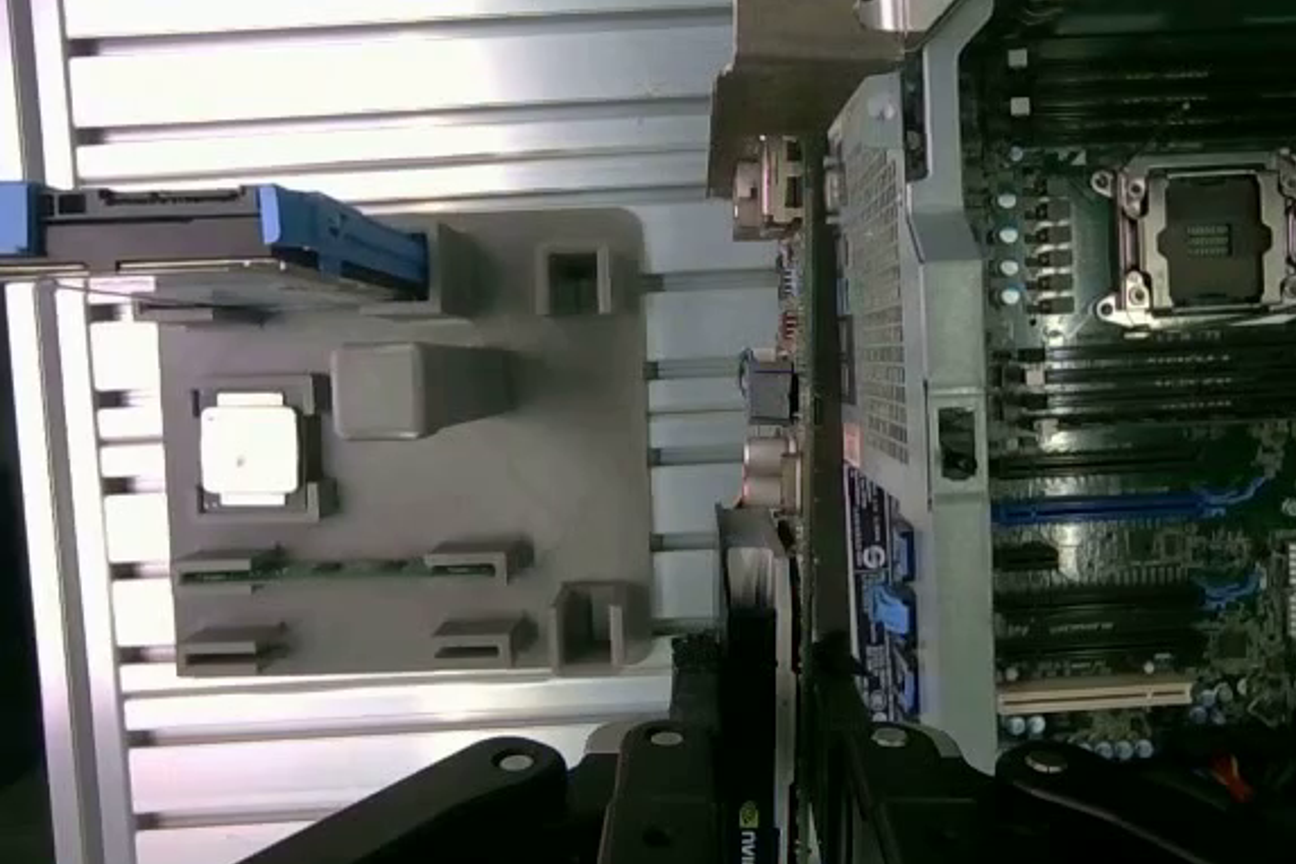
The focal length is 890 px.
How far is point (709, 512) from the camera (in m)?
0.41
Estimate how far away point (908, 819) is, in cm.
9.0
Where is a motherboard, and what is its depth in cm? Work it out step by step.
Position in the image: (1208, 216)
Edges: (1204, 35), (1204, 727)
Span in the image = 727 − 35 = 692 px
Physical span ≈ 30.5 cm
Distance from the camera = focal length × physical span / span in the image = 890 × 30.5 / 692 = 39.2 cm
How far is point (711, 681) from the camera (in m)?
0.13
